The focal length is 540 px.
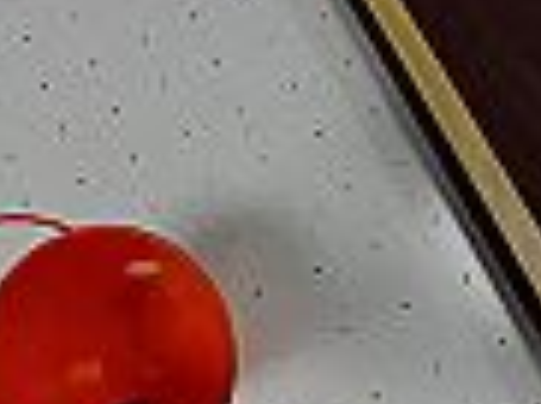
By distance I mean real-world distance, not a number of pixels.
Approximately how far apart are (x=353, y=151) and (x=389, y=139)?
0.016m

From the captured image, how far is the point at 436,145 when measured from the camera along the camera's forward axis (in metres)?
0.221

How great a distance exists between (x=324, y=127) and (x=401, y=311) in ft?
0.266

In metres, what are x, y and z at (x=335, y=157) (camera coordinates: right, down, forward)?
(0.027, -0.019, 0.226)

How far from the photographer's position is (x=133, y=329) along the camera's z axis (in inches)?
8.18

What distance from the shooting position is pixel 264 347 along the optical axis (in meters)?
0.212

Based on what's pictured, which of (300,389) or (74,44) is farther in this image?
(74,44)

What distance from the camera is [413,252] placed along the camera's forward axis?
217 millimetres

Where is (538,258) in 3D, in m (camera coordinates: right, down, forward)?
(0.096, 0.020, 0.200)

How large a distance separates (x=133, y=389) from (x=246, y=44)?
0.497ft

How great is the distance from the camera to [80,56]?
244mm

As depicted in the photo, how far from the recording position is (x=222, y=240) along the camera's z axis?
0.730ft

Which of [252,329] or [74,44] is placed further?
[74,44]

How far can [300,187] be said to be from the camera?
223mm

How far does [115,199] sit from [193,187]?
0.035 metres

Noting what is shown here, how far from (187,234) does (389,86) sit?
10.7cm

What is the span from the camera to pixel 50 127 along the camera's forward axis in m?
0.240

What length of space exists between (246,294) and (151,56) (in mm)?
115

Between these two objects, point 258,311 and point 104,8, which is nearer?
point 258,311

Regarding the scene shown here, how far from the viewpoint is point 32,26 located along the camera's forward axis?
0.820 feet

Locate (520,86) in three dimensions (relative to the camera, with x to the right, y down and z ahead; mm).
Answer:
(466, -218, 1030)
